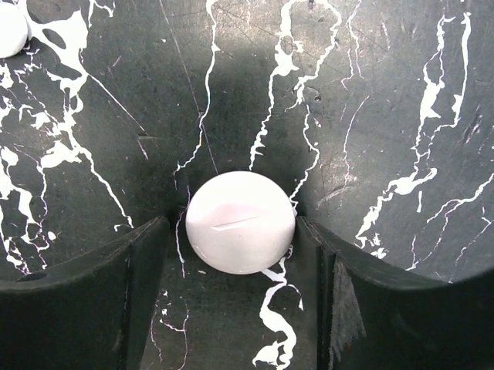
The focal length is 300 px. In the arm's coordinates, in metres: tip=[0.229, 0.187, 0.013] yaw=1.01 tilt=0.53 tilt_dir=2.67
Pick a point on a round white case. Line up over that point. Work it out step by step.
Round white case: pixel (241, 222)
Going straight down, the gripper lands at: (231, 222)
Error right in the image ≈ 0.005 m
Error up in the image ≈ 0.008 m
Image right, in the arm's axes = (cos(yaw), sin(yaw)) = (cos(1.01), sin(1.01)) = (0.532, 0.847)
Image up, in the arm's axes = (-sin(yaw), cos(yaw)) = (-0.847, 0.532)
Move = error right × image right + error up × image up = 0.005 × (0.532, 0.847) + 0.008 × (-0.847, 0.532) = (-0.004, 0.008) m
Goal = tip + move = (0.229, 0.187) + (-0.004, 0.008) = (0.225, 0.195) m
Distance to move = √((-0.004)² + 0.008²) = 0.009 m
Lined up before moving (within 0.02 m)? 0.009 < 0.02, so yes
